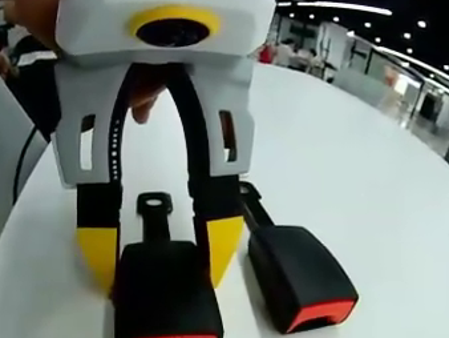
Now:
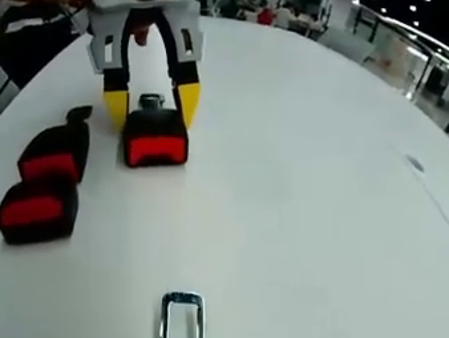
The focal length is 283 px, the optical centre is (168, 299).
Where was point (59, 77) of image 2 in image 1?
hidden
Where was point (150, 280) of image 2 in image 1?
out of view
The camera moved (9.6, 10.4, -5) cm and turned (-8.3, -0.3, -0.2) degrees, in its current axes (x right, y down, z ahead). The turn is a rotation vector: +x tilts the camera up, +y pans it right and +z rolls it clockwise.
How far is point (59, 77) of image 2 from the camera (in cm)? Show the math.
Match in image 1: hidden, so can't triangulate
Depth by eye ~ 35.5 cm
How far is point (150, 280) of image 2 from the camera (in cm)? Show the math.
Match in image 1: out of view, so can't triangulate
Depth by eye ~ 17.2 cm
